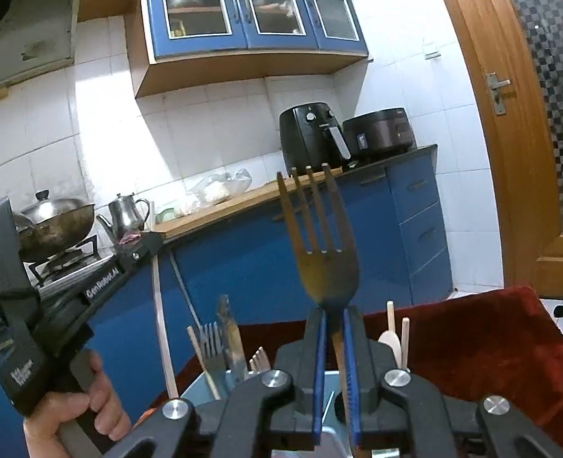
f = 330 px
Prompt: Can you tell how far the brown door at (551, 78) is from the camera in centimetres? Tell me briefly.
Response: 81.6 cm, roughly.

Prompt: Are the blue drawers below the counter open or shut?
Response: Shut

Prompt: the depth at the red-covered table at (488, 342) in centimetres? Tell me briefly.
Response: Maybe 31.8 cm.

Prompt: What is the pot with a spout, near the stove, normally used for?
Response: It is normally used for holding and pouring hot drinks such as tea.

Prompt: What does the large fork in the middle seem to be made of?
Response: Metal

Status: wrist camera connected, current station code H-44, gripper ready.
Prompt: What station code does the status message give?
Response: H-44

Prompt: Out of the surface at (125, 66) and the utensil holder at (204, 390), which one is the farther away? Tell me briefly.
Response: The farther one is the surface at (125, 66).

